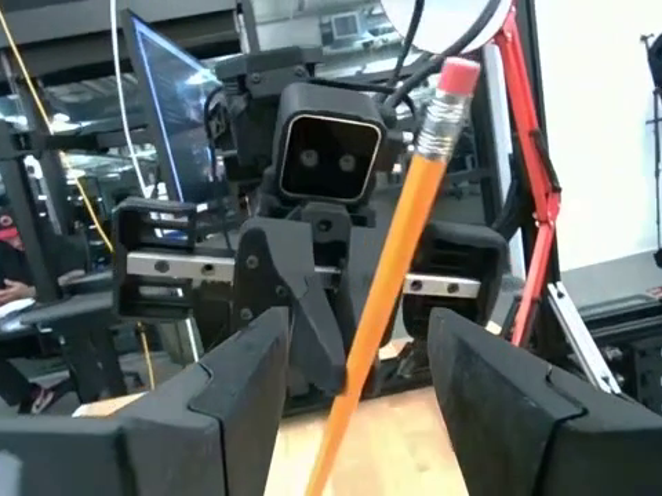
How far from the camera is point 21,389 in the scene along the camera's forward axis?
2319 mm

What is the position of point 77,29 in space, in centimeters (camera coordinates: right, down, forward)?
(-156.6, -135.1, 270.1)

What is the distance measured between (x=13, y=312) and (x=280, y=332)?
2.165 m

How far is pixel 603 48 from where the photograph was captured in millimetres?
2988

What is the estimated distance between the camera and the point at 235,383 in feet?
0.220

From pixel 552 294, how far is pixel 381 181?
0.467 metres

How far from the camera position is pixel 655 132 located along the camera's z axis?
310.9 centimetres

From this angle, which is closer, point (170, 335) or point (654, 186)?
point (170, 335)

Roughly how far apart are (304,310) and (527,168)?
1.510 ft

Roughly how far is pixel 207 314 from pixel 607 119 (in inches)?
141.04

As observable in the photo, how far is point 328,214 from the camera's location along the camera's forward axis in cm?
20.4

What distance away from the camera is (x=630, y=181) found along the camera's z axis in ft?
10.401

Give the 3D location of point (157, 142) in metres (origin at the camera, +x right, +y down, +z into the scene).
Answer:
(-0.315, -0.192, 0.801)

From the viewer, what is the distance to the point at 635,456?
50 millimetres

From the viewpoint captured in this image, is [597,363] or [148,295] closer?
[148,295]

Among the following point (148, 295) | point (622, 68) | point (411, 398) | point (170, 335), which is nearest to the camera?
point (148, 295)

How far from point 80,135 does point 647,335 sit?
1.147 m

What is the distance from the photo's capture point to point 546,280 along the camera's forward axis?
601 mm

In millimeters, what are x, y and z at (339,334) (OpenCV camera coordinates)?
(3, 30, 153)

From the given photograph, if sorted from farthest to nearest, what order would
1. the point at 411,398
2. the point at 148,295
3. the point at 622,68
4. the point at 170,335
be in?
1. the point at 622,68
2. the point at 170,335
3. the point at 411,398
4. the point at 148,295

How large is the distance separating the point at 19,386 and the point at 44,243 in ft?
6.099

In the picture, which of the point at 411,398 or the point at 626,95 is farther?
the point at 626,95

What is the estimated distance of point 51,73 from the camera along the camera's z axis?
2.794m
